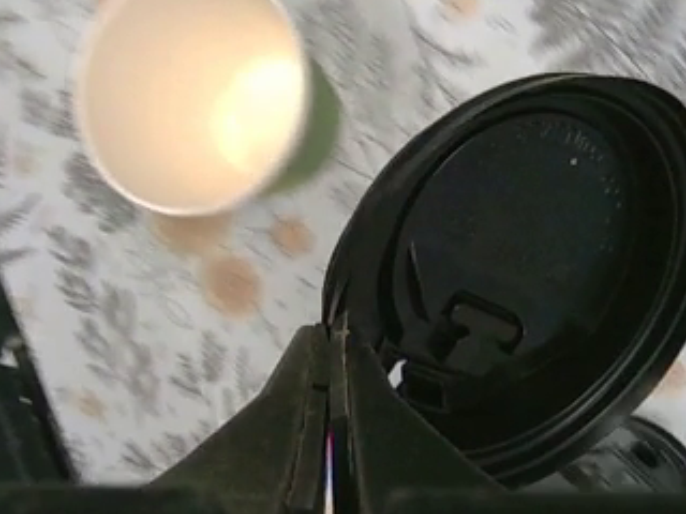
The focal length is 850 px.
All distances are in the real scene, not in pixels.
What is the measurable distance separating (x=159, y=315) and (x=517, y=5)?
0.224 metres

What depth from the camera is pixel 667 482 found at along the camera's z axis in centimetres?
34.8

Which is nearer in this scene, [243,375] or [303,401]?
[303,401]

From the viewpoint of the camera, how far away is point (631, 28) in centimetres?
36.0

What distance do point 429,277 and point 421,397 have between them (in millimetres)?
26

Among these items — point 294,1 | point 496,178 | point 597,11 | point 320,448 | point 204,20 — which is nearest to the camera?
point 320,448

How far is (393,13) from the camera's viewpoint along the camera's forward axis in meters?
0.384

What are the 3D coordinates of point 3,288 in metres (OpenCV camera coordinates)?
(-0.177, 0.016, 0.438)

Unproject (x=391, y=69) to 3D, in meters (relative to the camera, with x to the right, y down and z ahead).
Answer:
(0.022, -0.086, 0.385)

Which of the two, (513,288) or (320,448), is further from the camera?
(513,288)

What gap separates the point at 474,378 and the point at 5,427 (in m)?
0.343

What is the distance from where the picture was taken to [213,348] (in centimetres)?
41.0

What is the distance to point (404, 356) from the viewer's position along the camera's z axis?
0.164m

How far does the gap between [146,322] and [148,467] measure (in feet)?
0.239

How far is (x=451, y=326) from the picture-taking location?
0.166 meters

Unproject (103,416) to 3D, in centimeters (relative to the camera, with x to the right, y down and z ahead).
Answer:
(-12.0, 8.0, 42.6)

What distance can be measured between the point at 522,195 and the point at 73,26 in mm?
330

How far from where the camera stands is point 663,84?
1.173 feet

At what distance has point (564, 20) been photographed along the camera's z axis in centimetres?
36.6

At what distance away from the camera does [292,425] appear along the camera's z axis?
98mm

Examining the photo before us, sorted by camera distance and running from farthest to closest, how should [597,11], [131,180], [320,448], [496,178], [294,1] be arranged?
1. [294,1]
2. [597,11]
3. [131,180]
4. [496,178]
5. [320,448]

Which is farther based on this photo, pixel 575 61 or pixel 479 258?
pixel 575 61

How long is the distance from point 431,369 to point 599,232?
43 millimetres
